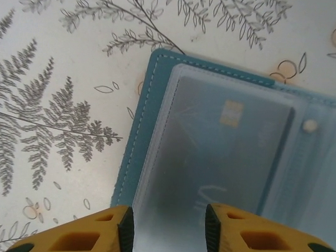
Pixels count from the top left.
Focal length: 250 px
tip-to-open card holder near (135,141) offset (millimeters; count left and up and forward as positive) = [16, 13, 35]
